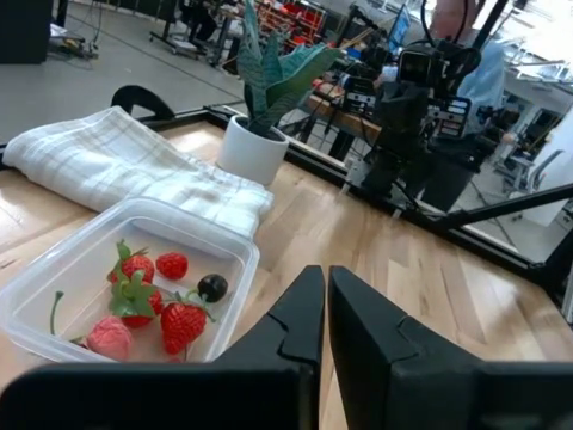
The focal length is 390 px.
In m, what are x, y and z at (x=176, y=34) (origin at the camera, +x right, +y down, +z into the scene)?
(-1.426, -2.344, 5.044)

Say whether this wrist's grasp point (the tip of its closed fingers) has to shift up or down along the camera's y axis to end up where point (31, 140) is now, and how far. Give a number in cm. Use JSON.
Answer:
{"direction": "up", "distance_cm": 9.2}

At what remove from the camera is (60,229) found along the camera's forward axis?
0.34 m

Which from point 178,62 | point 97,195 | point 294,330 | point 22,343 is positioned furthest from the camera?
point 178,62

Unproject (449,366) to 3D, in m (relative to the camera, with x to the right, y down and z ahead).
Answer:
(0.023, 0.022, 0.054)

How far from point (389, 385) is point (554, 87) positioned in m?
5.12

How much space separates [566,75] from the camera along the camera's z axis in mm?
4005

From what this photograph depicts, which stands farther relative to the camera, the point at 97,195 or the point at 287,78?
the point at 287,78

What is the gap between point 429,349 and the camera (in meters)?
0.06

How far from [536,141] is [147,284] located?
15.980 ft

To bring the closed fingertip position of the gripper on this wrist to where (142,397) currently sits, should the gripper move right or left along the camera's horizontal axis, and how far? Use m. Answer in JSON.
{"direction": "left", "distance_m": 0.026}

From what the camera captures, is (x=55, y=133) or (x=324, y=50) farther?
(x=324, y=50)

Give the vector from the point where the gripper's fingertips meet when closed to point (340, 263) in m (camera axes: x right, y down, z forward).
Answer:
(0.057, 0.041, 0.381)

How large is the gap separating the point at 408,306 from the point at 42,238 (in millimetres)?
388

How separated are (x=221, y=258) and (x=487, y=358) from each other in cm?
32.0

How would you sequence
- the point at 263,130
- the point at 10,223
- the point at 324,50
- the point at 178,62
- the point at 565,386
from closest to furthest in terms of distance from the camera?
the point at 565,386 < the point at 10,223 < the point at 324,50 < the point at 263,130 < the point at 178,62

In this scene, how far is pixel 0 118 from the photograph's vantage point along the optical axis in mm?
2274

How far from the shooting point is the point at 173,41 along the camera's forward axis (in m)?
5.04

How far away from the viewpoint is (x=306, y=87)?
54.5 cm

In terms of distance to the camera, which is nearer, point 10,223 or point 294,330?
point 294,330

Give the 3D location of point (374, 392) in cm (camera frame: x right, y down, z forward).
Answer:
(1.5, 3.1, 6.6)

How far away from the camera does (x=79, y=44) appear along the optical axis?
375.4cm

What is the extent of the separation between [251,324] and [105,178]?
20.3 cm

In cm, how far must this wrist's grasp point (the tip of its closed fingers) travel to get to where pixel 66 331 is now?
22.5

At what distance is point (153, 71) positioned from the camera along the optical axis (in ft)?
12.94

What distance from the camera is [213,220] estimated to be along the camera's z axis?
38.3 centimetres

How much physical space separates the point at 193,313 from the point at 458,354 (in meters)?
0.23
